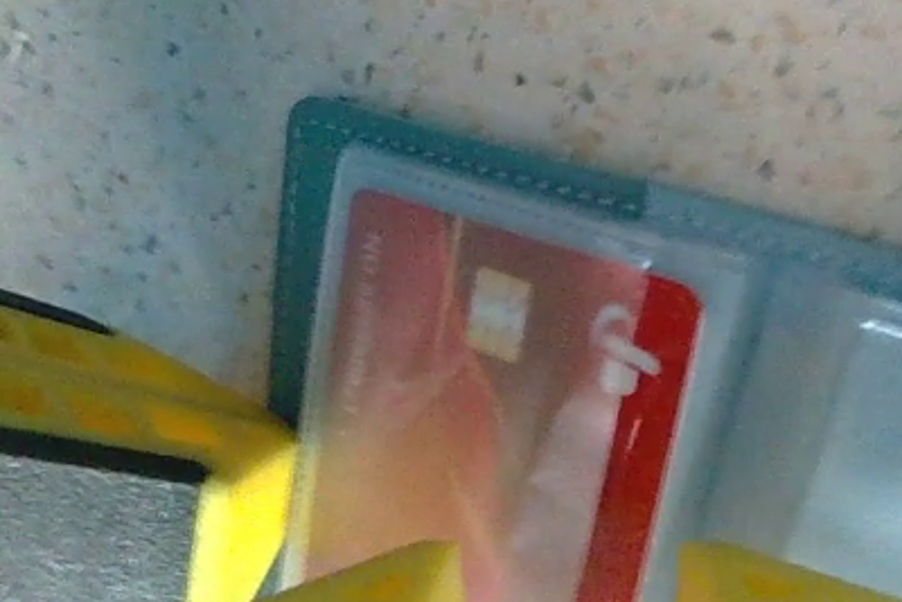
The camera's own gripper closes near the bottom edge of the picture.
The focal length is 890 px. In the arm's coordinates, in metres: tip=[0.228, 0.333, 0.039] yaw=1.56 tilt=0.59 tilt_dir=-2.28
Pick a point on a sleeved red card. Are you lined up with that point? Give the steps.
Sleeved red card: pixel (519, 420)
Where the gripper would land: (650, 508)
Offset right in the picture ≈ -0.019 m
Offset up in the picture ≈ 0.010 m
Picture right, in the arm's axes = (cos(yaw), sin(yaw)) = (cos(1.56), sin(1.56)) = (0.011, 1.000)
Picture up, in the arm's axes = (-sin(yaw), cos(yaw)) = (-1.000, 0.011)
Move = offset right · picture right + offset up · picture up = -0.019 · (0.011, 1.000) + 0.010 · (-1.000, 0.011) = (-0.010, -0.019) m
New position = tip + move = (0.228, 0.333) + (-0.010, -0.019) = (0.218, 0.314) m
Distance to move = √((-0.010)² + (-0.019)²) = 0.021 m
Lined up (within 0.02 m)? 0.021 ≥ 0.02, so no
